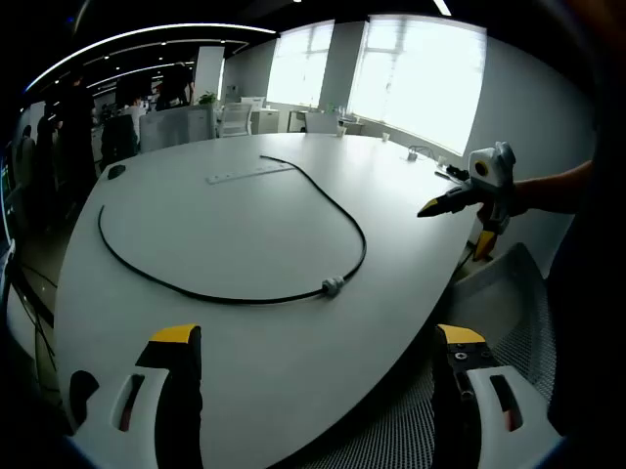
[request] Depth comparison between the point at (324, 106) and the point at (267, 86): which is farther?
[reply] The point at (267, 86).
[request] I need to know which of the point at (256, 298) and the point at (418, 203) is farther from the camera.
[reply] The point at (418, 203), by depth.
[request] I want to know how far the point at (222, 116) is from the camera. (Unit: metres)
[reply] The point at (222, 116) sits about 2.45m away.
[request] Checking: how far is the point at (256, 298) from the point at (209, 96)? (Unit: metres)
[reply] Straight line: 4.09m.
